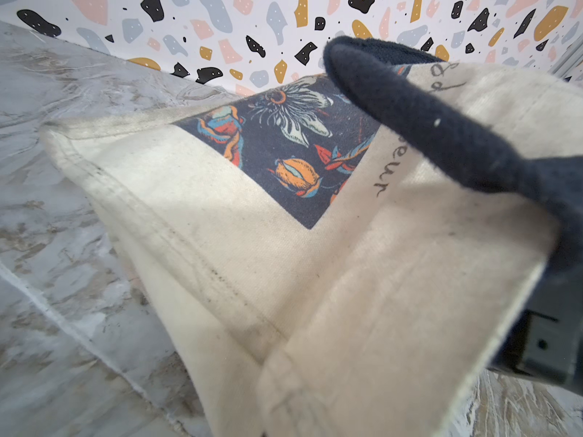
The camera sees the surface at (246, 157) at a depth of 14.8 cm.
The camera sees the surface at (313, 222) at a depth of 12.9 cm.
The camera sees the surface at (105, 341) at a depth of 19.2 cm.
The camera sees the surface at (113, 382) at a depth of 17.9 cm.
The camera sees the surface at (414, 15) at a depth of 48.6 cm.
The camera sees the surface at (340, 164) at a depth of 14.7 cm.
